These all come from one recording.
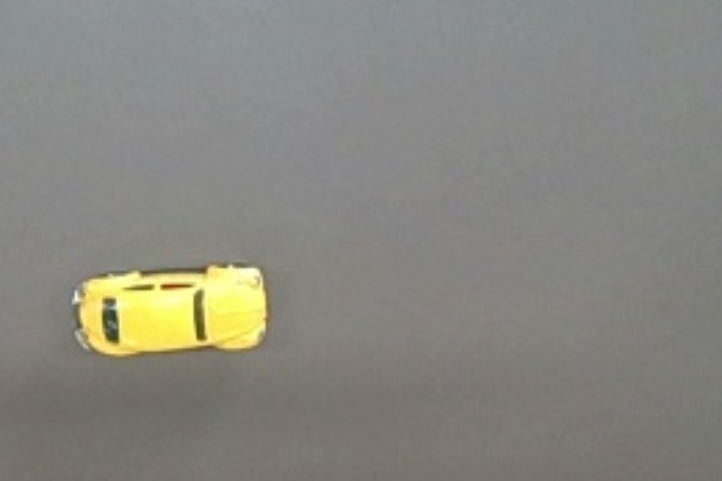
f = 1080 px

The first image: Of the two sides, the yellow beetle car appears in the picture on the left.
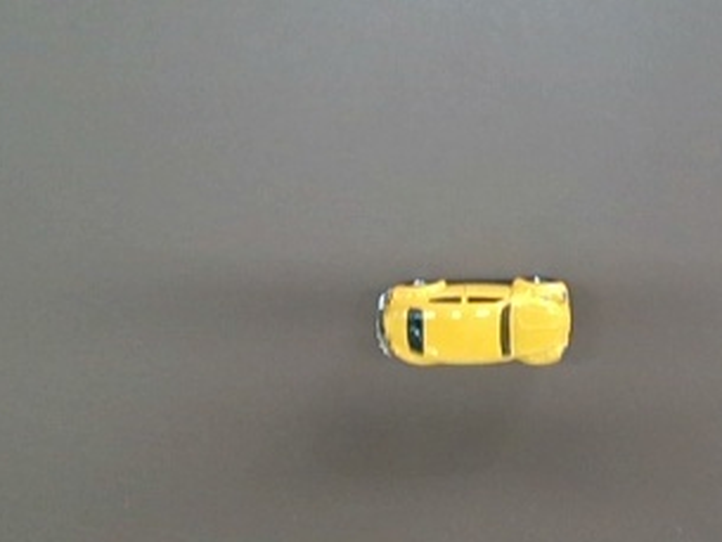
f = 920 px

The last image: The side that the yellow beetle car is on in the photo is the right.
